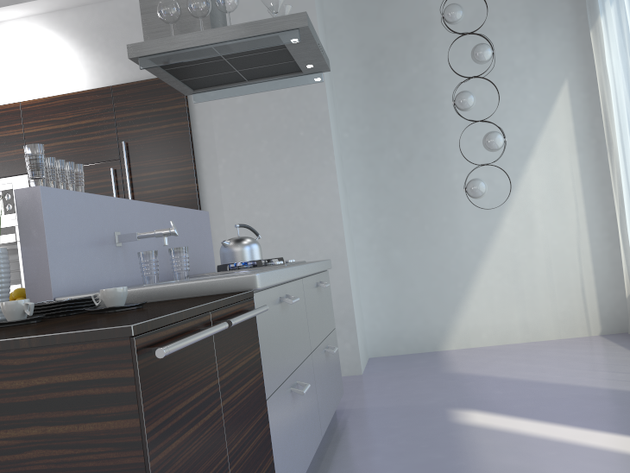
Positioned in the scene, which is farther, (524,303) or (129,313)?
(524,303)

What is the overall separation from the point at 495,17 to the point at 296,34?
3.45m

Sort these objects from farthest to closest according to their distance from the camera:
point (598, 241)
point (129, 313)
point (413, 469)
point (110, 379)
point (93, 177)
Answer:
point (598, 241)
point (93, 177)
point (413, 469)
point (129, 313)
point (110, 379)

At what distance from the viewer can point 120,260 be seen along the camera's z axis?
127 inches

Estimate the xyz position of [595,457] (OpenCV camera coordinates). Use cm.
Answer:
(112, 89, 314)

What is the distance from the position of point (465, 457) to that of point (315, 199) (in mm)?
2922

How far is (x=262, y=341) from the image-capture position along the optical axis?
2.55m

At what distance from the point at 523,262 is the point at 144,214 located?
3908 millimetres

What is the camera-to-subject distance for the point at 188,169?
5977 mm

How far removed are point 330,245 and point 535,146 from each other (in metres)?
2.03

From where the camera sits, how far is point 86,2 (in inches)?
240

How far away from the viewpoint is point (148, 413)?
145 cm

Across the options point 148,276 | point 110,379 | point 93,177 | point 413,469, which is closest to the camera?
point 110,379

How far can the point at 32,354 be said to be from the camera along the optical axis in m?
1.45

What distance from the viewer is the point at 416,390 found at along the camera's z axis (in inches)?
196

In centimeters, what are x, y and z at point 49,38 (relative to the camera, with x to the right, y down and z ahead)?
(-219, -163, 620)

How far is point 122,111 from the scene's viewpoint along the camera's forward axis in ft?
19.8

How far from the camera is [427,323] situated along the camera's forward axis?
664 cm

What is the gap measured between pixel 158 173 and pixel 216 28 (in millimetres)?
2476

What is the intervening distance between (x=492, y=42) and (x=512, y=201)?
1356 mm

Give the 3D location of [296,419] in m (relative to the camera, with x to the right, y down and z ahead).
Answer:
(-0.07, 0.71, 2.98)

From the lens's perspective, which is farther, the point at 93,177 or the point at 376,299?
the point at 376,299

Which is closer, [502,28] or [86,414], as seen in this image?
[86,414]
